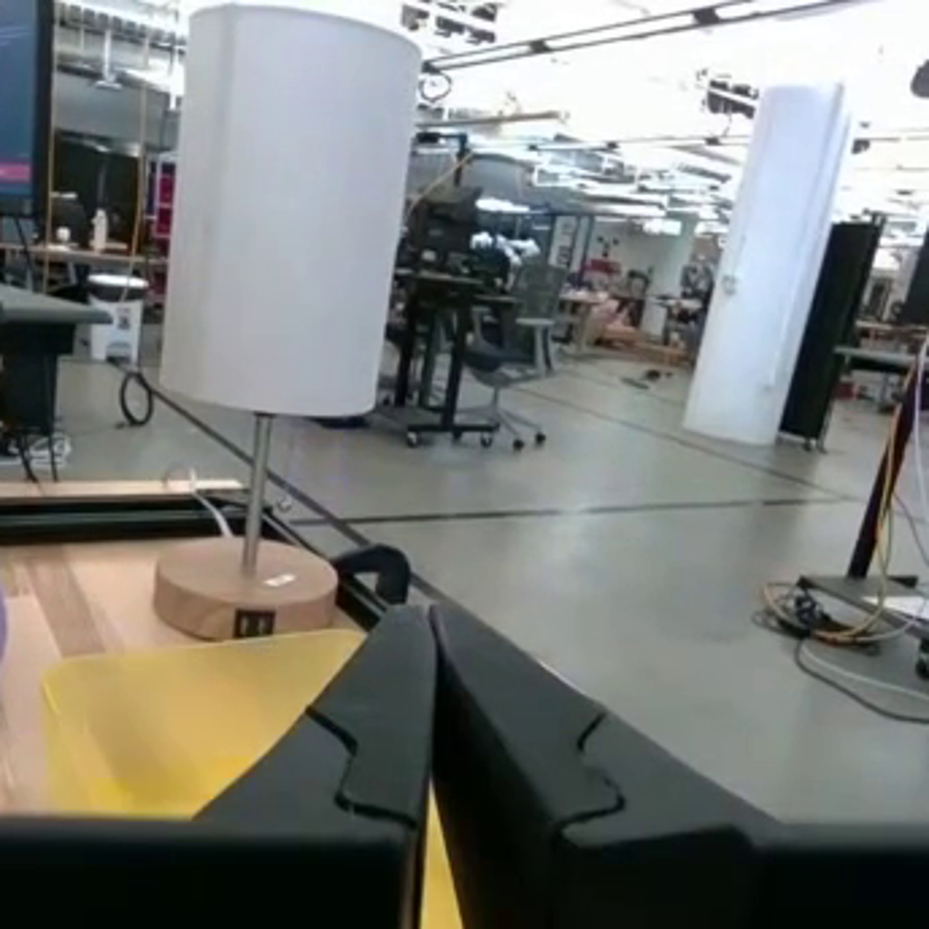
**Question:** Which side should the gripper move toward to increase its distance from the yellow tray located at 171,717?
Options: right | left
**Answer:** right

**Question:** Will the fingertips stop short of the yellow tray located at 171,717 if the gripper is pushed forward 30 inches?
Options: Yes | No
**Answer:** No

